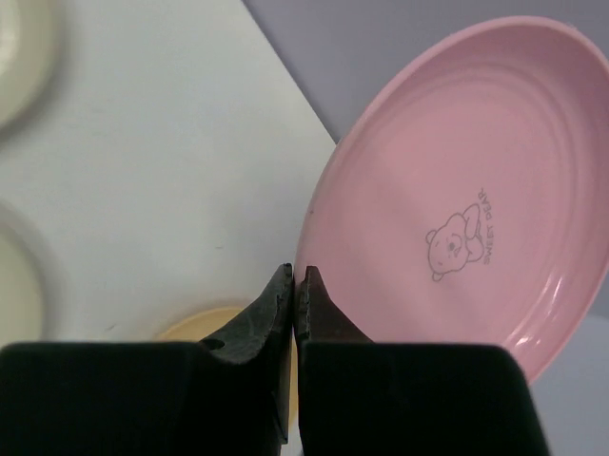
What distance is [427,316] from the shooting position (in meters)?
0.19

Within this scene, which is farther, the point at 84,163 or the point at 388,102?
the point at 84,163

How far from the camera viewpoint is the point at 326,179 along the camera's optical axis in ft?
0.41

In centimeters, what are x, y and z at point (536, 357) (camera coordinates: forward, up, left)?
(21.5, -7.7, -13.0)

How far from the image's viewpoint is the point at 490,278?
20.4 cm

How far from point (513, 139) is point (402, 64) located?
162mm

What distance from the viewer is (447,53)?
132 mm

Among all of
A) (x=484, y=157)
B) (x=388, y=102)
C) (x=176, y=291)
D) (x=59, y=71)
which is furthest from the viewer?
(x=176, y=291)

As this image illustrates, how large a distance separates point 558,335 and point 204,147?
0.30 meters

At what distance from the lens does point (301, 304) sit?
0.10m

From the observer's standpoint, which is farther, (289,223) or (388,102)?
(289,223)

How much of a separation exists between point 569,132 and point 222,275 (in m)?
0.30

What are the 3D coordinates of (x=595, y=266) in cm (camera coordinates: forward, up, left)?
(21.0, -2.3, -16.1)

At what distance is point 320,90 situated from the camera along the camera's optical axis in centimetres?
38.7

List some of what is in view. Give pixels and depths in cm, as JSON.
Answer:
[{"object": "pink plate", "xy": [447, 190], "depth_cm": 17.0}]

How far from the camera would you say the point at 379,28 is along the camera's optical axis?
0.29m

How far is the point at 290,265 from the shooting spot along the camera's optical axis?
0.471ft

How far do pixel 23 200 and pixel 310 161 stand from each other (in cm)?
26.2
